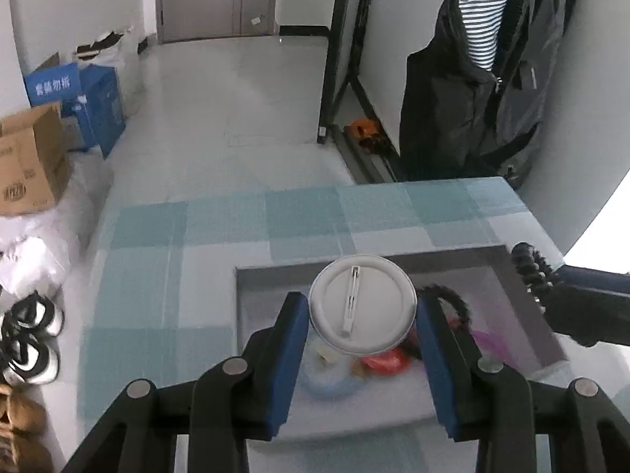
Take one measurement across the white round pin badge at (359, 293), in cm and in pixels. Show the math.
Real size ≈ 4.0 cm
Edges: (351, 255), (374, 355)
Size in pixels = √((374 - 351)² + (355 - 255)²) = 103 px
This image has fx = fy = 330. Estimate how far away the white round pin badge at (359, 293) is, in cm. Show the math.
Distance from the camera = focal length × real size / size in pixels = 330 × 4.0 / 103 = 12.8 cm
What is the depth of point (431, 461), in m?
0.16
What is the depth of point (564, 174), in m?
0.42
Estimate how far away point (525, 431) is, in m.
0.05
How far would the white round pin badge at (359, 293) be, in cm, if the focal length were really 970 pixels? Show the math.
Distance from the camera = focal length × real size / size in pixels = 970 × 4.0 / 103 = 37.7 cm
